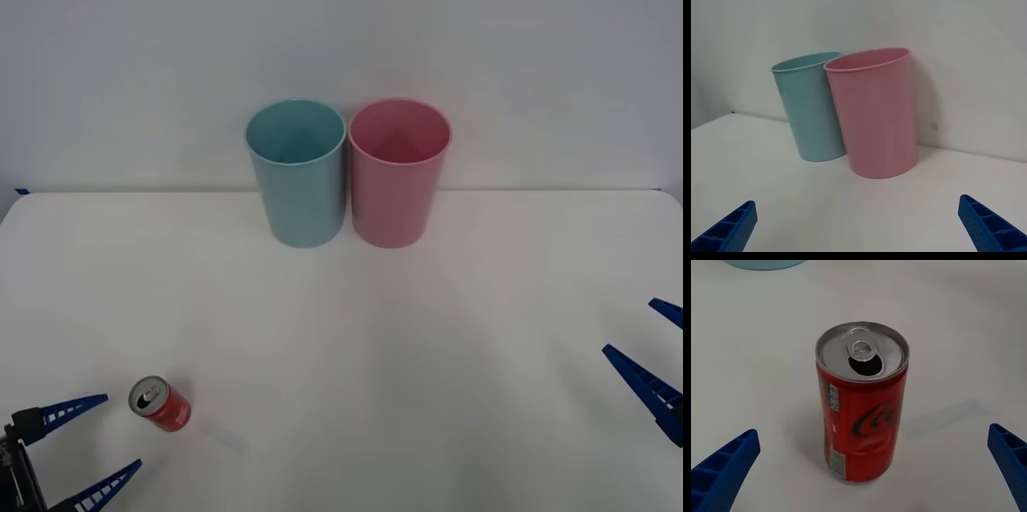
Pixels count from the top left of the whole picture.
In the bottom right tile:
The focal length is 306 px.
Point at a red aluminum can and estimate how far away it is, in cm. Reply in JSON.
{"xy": [863, 402], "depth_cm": 16.0}
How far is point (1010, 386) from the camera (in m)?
0.299
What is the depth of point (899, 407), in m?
0.185
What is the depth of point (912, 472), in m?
0.222
